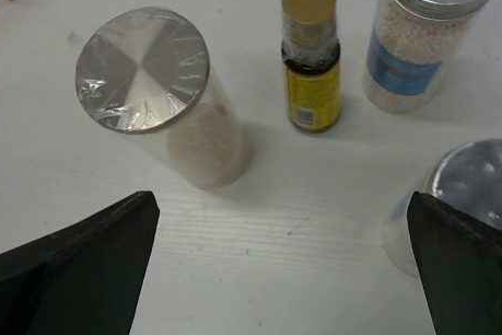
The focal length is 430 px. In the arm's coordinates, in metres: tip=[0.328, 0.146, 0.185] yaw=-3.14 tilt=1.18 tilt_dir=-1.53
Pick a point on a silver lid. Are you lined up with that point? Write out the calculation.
Silver lid: pixel (143, 66)
Where the gripper would land if lowered straight down: (304, 245)
Error right in the picture ~ -0.070 m
Error up in the picture ~ 0.073 m
Picture right, in the arm's axes = (cos(yaw), sin(yaw)) = (cos(-3.14), sin(-3.14)) = (-1.000, -0.002)
Picture up, in the arm's axes = (-sin(yaw), cos(yaw)) = (0.002, -1.000)
Move = error right * picture right + error up * picture up = -0.070 * (-1.000, -0.002) + 0.073 * (0.002, -1.000) = (0.070, -0.073) m
Target = tip + move = (0.328, 0.146) + (0.070, -0.073) = (0.398, 0.073) m
Length of the move = sqrt(0.070**2 + (-0.073)**2) = 0.101 m
Lined up (within 0.02 m)? 0.101 >= 0.02, so no
